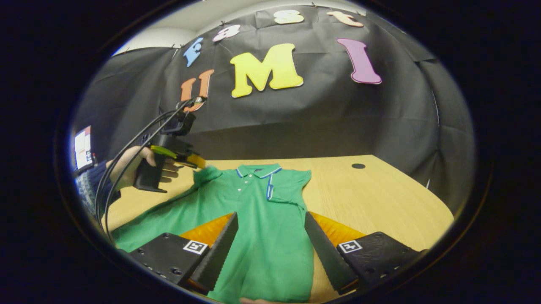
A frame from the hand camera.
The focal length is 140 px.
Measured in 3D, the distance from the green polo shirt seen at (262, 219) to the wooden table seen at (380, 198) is 275 mm.
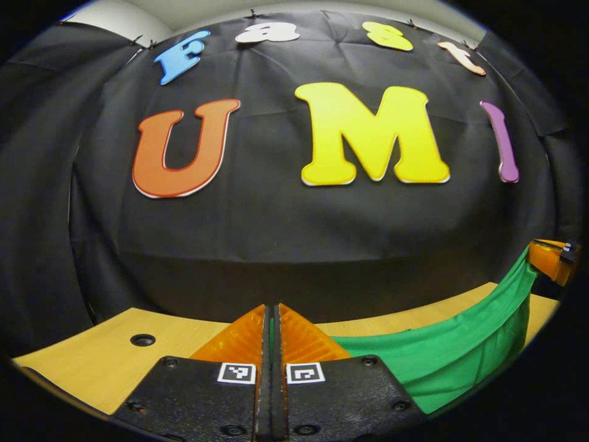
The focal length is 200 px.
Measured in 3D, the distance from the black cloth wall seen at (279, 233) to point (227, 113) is 311 mm.
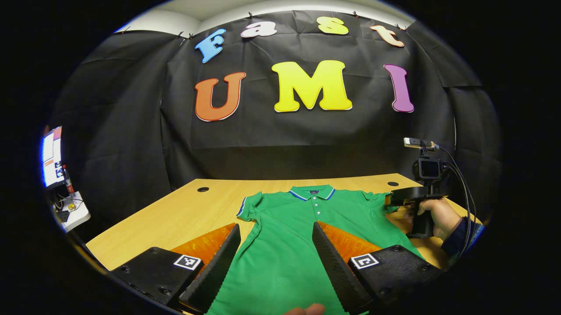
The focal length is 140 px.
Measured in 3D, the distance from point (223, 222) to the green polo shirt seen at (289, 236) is 178 mm.
